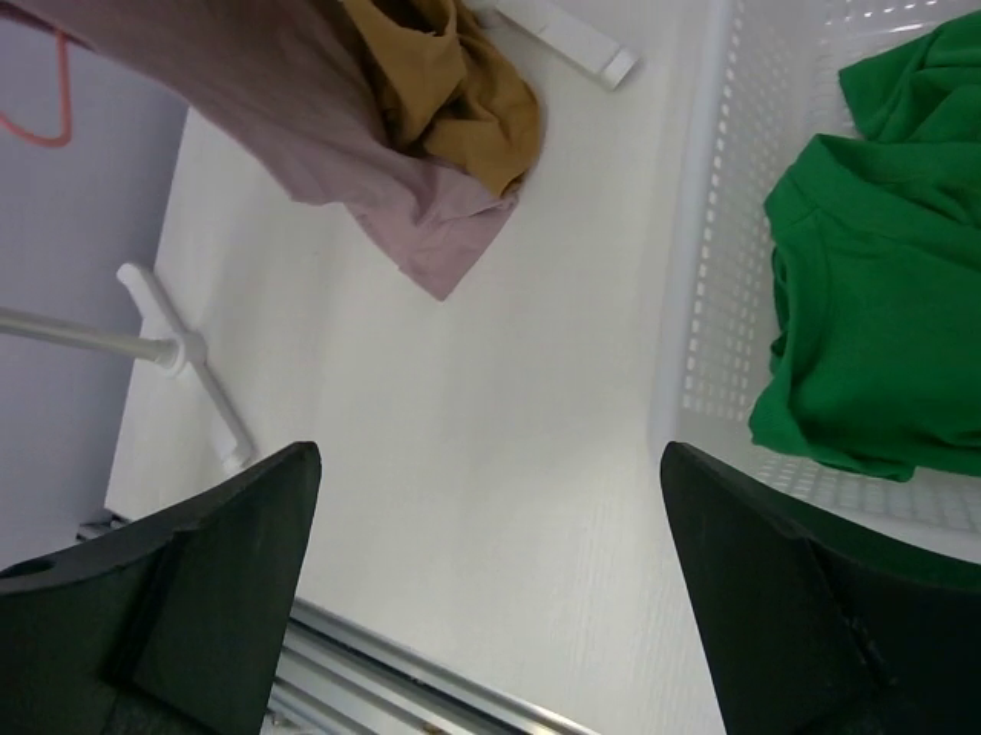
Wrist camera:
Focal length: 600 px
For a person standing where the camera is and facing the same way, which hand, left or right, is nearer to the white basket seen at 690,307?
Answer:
Right
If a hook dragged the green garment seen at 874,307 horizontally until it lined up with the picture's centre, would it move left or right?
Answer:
Left
